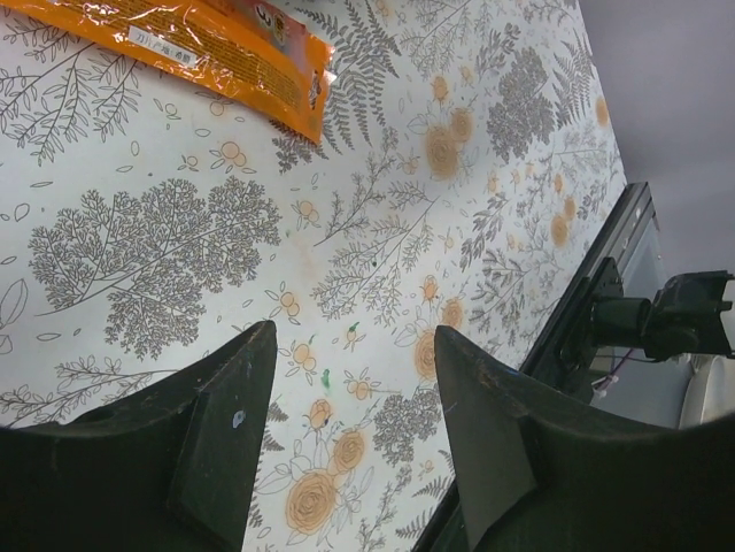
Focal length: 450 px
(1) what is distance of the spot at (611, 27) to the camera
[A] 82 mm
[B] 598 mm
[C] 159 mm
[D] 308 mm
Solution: B
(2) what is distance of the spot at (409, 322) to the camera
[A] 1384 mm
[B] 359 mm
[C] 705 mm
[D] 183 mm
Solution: B
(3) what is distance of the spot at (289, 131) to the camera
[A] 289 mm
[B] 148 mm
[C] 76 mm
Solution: A
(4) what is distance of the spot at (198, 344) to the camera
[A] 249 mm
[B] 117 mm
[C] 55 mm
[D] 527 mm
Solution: A
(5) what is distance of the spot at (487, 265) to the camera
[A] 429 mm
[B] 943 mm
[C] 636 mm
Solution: A
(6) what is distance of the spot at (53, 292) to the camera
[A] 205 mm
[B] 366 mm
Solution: A
